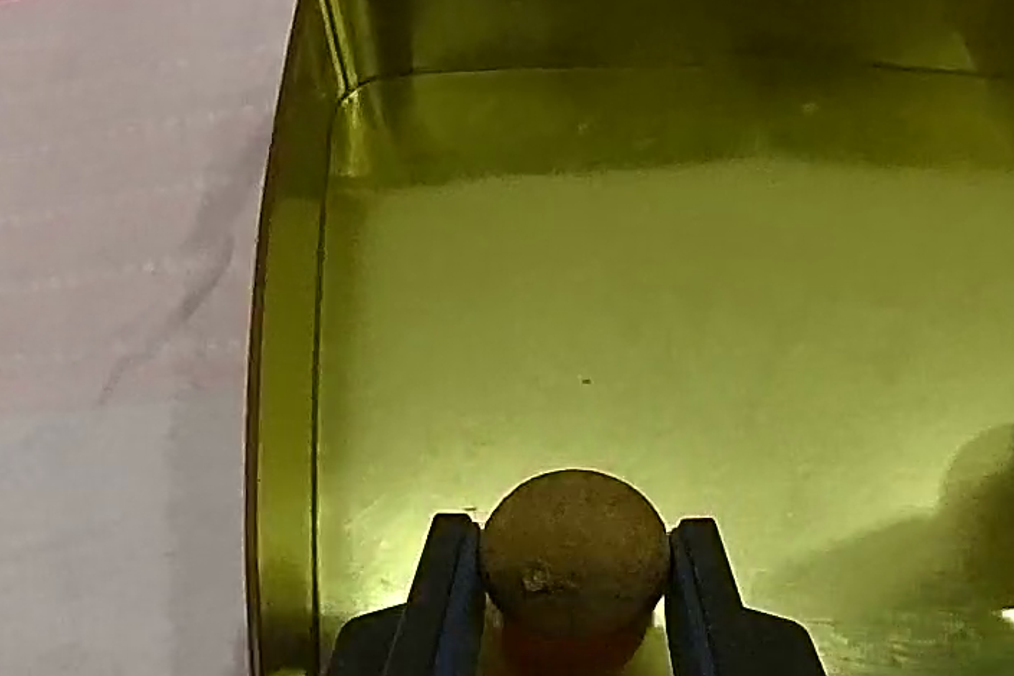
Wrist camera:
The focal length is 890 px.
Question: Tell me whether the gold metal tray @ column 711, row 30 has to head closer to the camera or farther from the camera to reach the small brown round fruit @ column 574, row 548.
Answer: Closer

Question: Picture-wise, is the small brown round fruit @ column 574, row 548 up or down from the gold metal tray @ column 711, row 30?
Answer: Down

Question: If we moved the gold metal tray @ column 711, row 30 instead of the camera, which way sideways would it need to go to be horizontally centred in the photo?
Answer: Left

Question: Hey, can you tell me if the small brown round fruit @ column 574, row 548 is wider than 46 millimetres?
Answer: No

